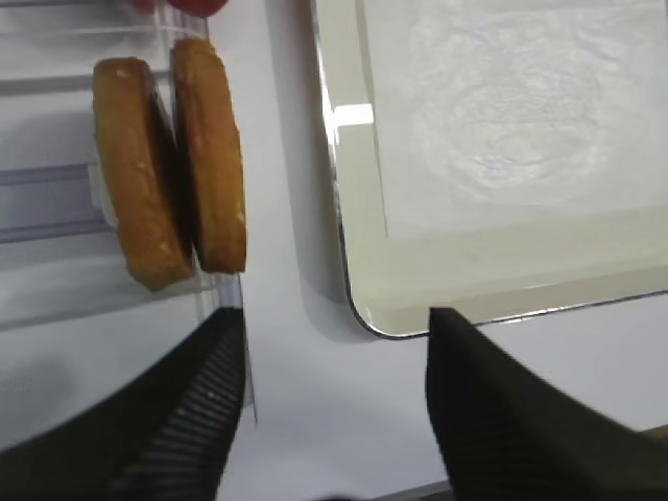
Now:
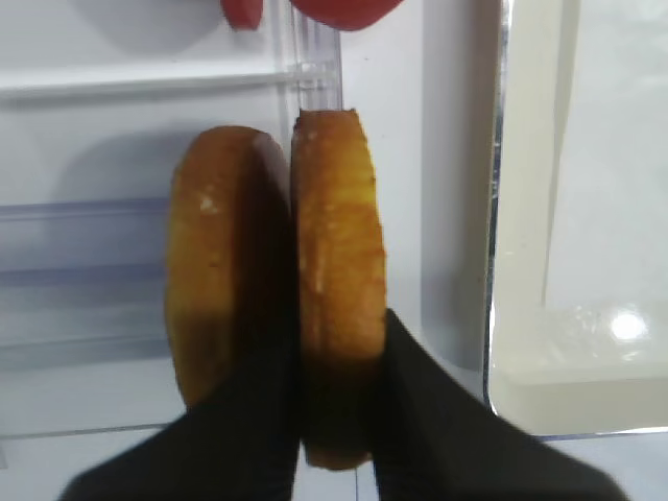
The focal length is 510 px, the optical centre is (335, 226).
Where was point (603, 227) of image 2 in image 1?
[419, 175]
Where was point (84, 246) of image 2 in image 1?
[12, 208]
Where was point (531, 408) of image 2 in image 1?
[392, 322]
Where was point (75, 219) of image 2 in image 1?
[7, 184]
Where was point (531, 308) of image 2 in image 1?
[381, 242]
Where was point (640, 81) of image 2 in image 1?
[421, 72]
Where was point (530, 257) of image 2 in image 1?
[373, 200]
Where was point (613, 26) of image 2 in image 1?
[397, 37]
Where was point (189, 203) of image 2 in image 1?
[110, 75]
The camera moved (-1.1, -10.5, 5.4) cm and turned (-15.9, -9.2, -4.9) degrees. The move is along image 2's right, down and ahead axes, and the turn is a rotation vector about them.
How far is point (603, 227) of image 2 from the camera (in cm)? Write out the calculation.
Same point in image 1: (419, 175)
Lens distortion: small
With the camera's turn undone = (419, 175) rotated by (15.9, 9.2, 4.9) degrees = (527, 30)
Disparity in y = 30 − 227 = -197 px
Pixels from centre = 30 − 226 = -196 px
Depth = (focal length × move down − pixels from centre × move ahead) / disparity = (510 × (-10.5) − (-196) × 5.4) / (-197) = (-5355 − (-1058.4)) / (-197) = -4296.6 / (-197) = 21.8 cm
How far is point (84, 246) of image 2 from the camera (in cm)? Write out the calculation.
Same point in image 1: (12, 208)
Lens distortion: small
With the camera's turn undone = (12, 208) rotated by (15.9, 9.2, 4.9) degrees = (112, 45)
Disparity in y = 45 − 246 = -201 px
Pixels from centre = 45 − 226 = -181 px
Depth = (focal length × move down − pixels from centre × move ahead) / disparity = (510 × (-10.5) − (-181) × 5.4) / (-201) = (-5355 − (-977.4)) / (-201) = -4377.6 / (-201) = 21.8 cm
